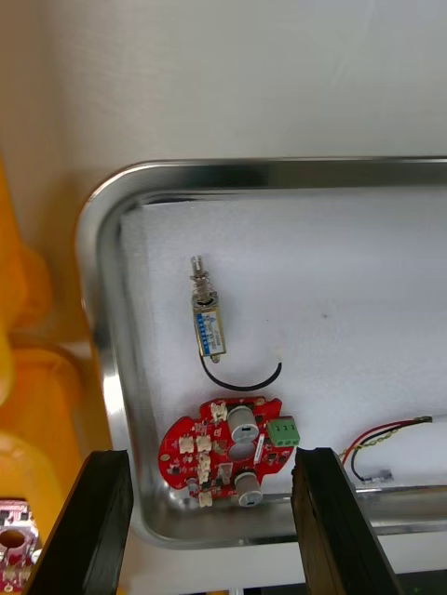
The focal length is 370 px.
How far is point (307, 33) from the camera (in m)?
0.150
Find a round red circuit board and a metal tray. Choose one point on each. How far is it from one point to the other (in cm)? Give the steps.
Round red circuit board: pixel (179, 457), depth ~ 22.8 cm
Metal tray: pixel (157, 513), depth ~ 24.8 cm
Difference across the image ~ 5.1 cm
Depth difference = 24.8 - 22.8 = 2.0 cm
Distance = sqrt(difference across the image**2 + depth difference**2) = sqrt(5.1**2 + 2.0**2) = 5.5 cm
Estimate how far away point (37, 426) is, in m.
0.156
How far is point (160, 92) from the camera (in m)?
0.155
